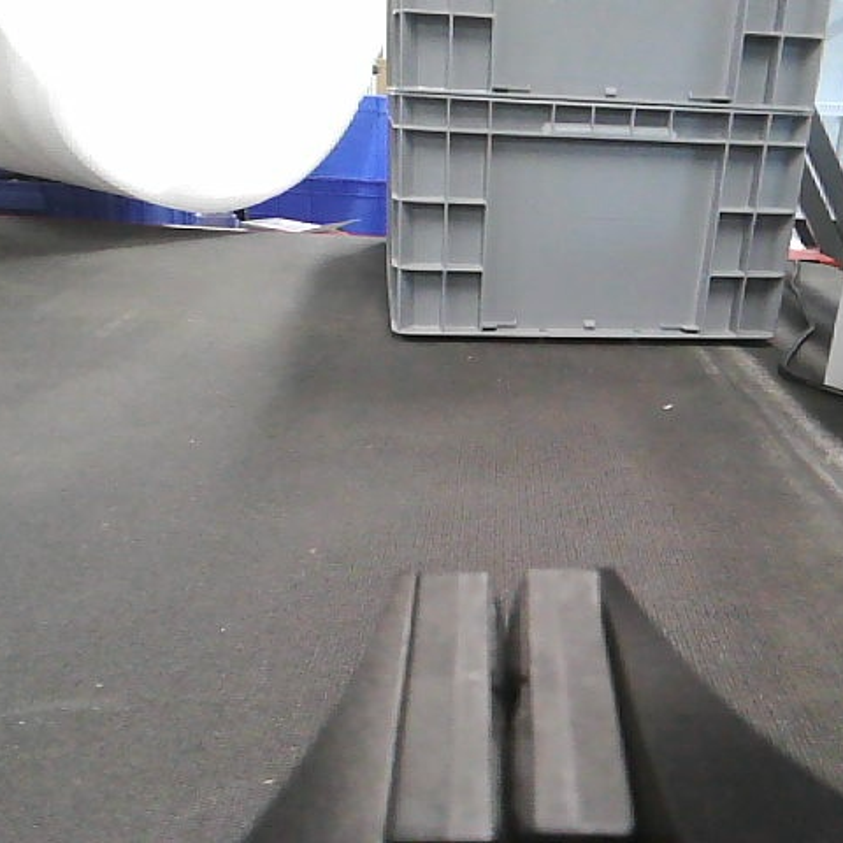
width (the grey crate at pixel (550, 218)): 0.220 m.
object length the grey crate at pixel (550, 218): 0.386 m.
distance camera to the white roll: 1.180 m.
